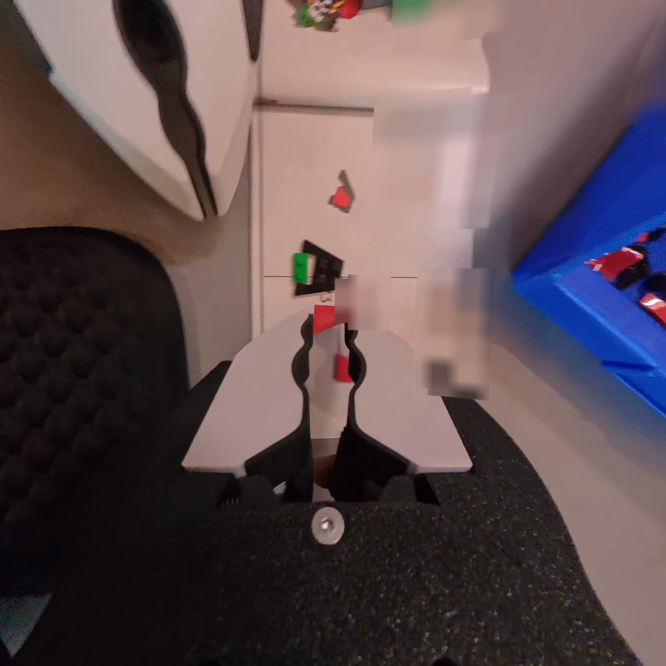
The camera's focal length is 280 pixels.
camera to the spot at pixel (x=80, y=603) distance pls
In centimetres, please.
The depth is 4.4 centimetres.
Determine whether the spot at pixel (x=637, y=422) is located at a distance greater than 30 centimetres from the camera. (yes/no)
no
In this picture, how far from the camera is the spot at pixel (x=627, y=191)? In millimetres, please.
Roughly 110 millimetres.
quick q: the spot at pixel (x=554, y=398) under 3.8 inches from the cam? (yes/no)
no
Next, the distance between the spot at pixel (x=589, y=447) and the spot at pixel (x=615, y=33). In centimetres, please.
Around 24.7 centimetres, point to point.
